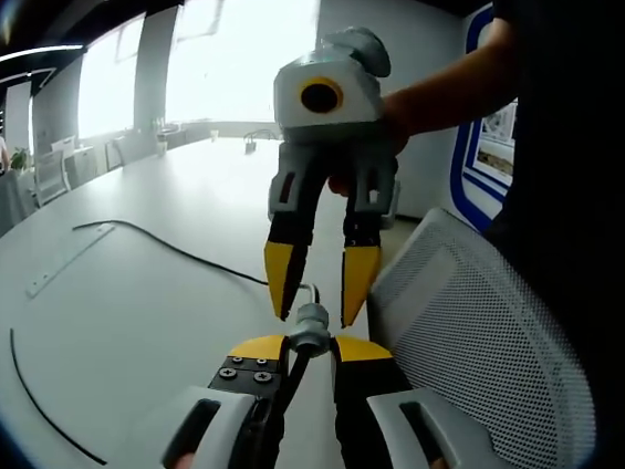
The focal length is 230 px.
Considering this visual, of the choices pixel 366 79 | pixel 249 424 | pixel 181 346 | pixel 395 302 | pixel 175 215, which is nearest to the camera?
pixel 249 424

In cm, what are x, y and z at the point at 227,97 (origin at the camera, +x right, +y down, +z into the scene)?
(-96.4, -154.8, 220.6)

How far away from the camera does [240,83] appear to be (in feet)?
6.927

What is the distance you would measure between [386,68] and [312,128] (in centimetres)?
7.2

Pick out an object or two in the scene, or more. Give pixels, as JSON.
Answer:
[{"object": "cable gland", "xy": [309, 327]}]

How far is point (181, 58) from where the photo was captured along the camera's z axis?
1.966 m

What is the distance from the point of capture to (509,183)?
1.148m

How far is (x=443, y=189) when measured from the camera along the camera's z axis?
2028mm

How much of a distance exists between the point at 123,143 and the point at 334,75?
1.526 metres

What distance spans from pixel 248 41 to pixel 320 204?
2.462 meters

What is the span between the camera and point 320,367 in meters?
0.230

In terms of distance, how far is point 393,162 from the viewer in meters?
0.154

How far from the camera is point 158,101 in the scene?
2.241 metres

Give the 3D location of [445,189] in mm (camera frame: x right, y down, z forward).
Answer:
(1303, -436, 2007)

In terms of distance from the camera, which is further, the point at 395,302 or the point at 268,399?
the point at 395,302

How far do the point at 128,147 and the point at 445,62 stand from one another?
2.702 metres

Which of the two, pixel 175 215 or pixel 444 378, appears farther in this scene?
pixel 175 215

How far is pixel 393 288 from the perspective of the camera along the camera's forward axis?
312 millimetres
